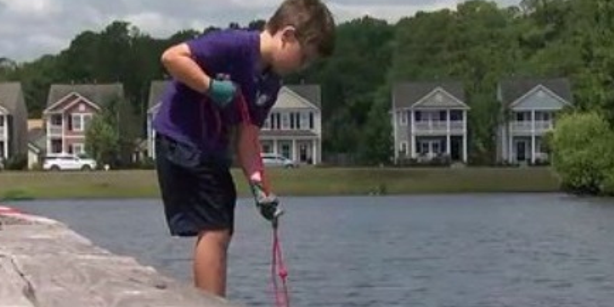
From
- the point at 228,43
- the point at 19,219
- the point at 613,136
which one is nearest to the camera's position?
the point at 228,43

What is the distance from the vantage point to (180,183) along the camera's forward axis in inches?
297

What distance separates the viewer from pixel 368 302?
72.8 ft

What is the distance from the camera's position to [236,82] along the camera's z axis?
7.18 meters

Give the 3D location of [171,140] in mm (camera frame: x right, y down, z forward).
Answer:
(-621, -58, 7581)

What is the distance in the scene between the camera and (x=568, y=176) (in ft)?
247

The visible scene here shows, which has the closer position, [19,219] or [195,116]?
[195,116]

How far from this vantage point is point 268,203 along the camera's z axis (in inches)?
291

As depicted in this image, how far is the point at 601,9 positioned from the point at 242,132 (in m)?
73.0

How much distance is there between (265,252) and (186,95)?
26275 millimetres

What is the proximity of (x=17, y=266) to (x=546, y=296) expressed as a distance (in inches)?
691

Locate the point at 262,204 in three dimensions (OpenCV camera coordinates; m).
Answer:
(-0.20, 0.23, 7.43)

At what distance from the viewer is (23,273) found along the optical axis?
545 cm

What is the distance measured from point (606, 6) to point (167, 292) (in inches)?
2932

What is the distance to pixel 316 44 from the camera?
6.92 meters

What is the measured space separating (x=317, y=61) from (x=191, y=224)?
973 mm

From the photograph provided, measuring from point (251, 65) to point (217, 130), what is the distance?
54cm

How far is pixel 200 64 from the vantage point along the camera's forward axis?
23.2 ft

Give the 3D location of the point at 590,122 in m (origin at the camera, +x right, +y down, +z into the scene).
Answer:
(12.72, -1.40, 73.22)

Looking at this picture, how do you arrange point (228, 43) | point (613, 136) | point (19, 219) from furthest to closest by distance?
point (613, 136) > point (19, 219) > point (228, 43)

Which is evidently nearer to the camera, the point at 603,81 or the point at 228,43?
the point at 228,43

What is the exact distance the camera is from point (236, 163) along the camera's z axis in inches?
335
